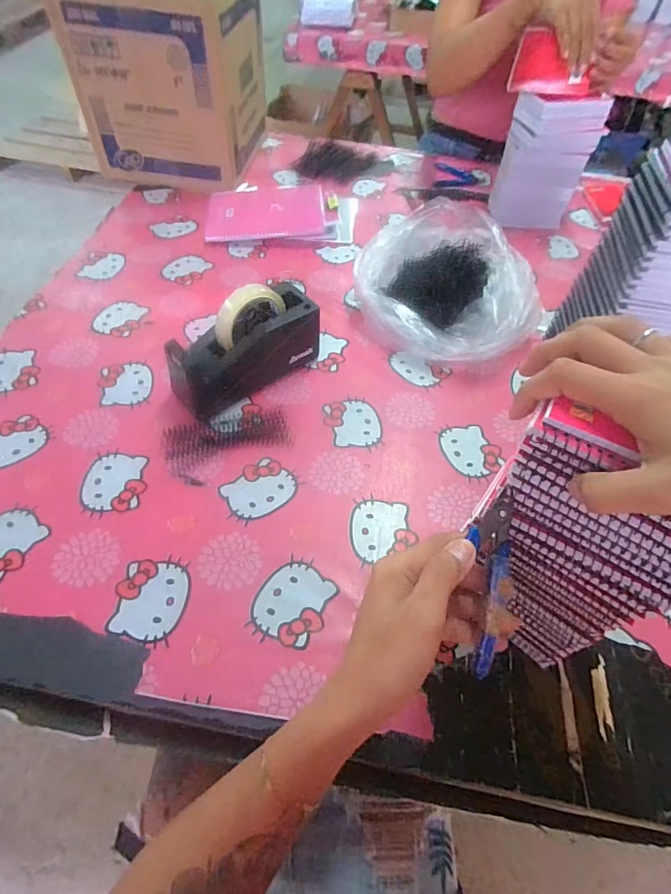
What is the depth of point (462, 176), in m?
1.012
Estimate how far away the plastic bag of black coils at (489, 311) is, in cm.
70.1
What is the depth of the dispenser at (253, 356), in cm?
59.8
